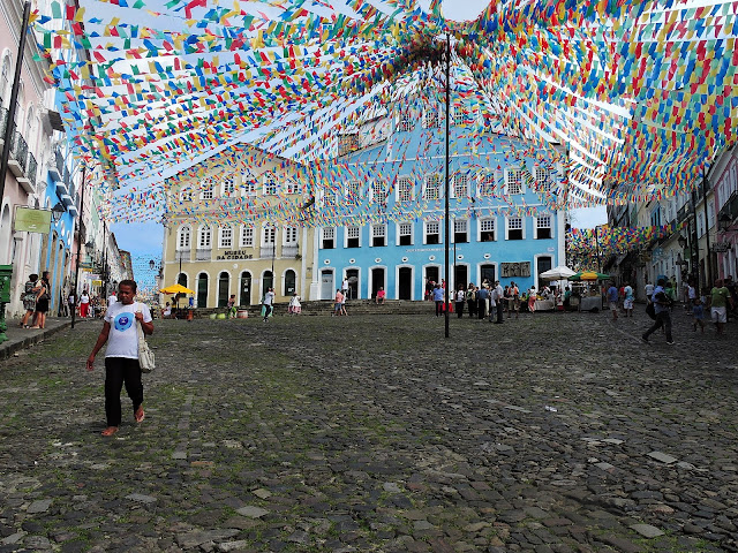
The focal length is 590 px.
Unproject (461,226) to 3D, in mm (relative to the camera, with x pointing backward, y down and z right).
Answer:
(-39469, -3343, 6186)

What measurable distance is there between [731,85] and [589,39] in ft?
6.32

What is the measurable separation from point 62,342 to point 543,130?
1116cm

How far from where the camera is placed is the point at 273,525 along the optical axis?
3029 mm

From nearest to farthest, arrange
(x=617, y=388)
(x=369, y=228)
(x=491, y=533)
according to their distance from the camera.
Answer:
1. (x=491, y=533)
2. (x=617, y=388)
3. (x=369, y=228)

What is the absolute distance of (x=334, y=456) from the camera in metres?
4.29

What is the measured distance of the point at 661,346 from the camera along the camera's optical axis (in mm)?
11586

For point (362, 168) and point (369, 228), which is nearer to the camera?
point (362, 168)

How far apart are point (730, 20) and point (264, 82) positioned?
20.3 ft

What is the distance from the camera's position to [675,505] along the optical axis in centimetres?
330

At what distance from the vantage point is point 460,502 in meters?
3.38

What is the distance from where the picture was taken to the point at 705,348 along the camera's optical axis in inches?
441

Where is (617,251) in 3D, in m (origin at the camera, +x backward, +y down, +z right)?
(-40.94, -1.71, 17.18)

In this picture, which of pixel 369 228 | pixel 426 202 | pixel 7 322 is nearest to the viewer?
pixel 7 322

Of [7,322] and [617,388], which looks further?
[7,322]

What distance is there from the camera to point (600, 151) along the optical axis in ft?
38.7

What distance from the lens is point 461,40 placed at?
32.5ft

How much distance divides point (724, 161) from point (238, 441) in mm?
29883

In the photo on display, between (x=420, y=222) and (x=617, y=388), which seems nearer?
(x=617, y=388)

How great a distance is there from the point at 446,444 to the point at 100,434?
285cm

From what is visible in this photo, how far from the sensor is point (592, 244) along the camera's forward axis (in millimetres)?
42219

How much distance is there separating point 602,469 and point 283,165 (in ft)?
37.7

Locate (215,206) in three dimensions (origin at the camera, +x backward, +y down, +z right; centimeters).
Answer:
(-3488, -411, -906)
